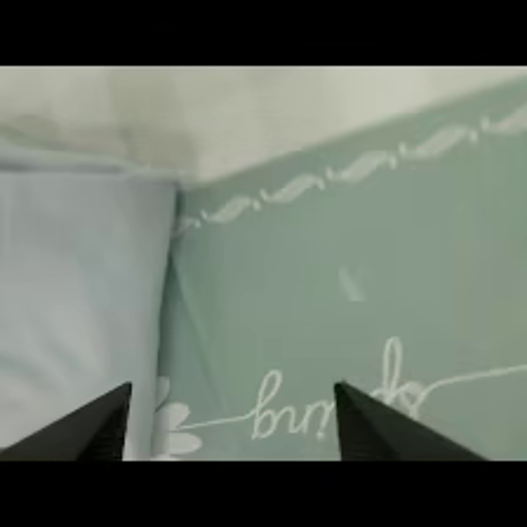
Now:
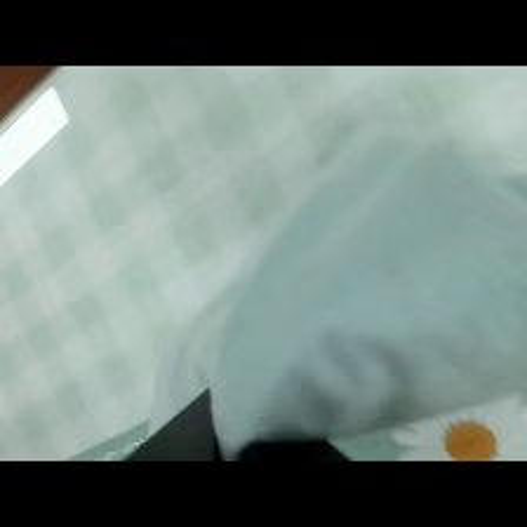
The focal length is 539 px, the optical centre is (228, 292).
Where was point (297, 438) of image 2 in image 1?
on the gripper
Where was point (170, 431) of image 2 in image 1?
on the gripper
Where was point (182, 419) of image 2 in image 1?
on the gripper
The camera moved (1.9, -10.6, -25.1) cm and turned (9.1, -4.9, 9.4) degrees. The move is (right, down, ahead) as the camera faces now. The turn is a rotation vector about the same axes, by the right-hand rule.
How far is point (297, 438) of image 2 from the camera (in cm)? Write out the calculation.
In image 1: it moves with the camera, so can't triangulate
Depth: about 14.4 cm
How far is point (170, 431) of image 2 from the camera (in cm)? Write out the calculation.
In image 1: it moves with the camera, so can't triangulate
Depth: about 15.0 cm
